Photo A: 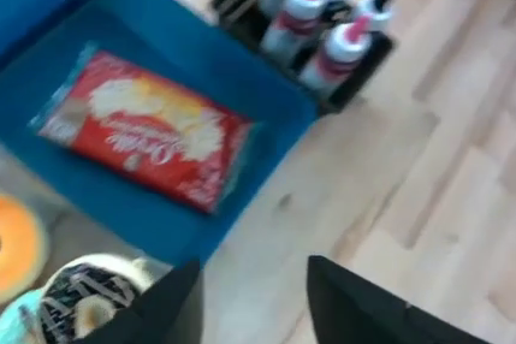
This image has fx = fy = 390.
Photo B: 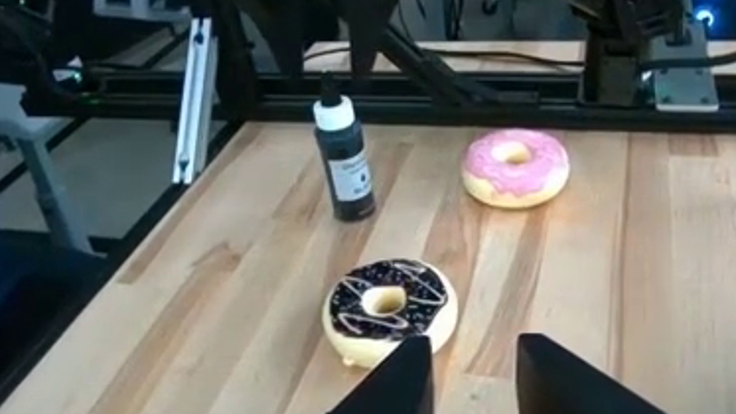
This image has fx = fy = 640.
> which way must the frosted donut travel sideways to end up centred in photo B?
left
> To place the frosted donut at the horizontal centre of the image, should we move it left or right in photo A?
right
